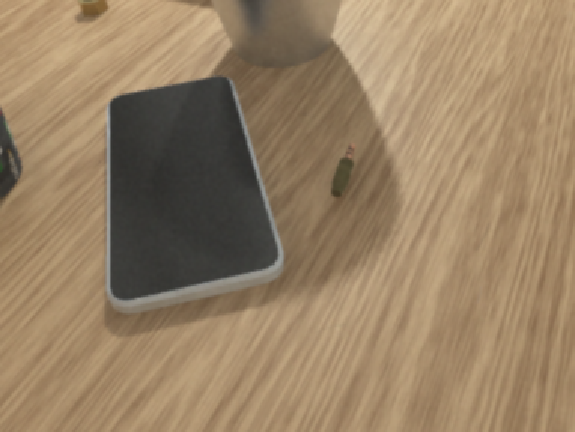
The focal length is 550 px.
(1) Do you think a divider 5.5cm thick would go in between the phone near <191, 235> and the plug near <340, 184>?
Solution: no
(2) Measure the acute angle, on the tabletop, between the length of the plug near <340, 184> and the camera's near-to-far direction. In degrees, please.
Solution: 21
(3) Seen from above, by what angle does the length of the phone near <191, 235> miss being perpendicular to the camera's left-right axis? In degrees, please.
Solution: 9
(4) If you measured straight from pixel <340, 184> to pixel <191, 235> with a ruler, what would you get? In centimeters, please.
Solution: 7.3
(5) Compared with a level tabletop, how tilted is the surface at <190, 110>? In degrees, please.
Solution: 0
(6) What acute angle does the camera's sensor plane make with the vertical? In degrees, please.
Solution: 46
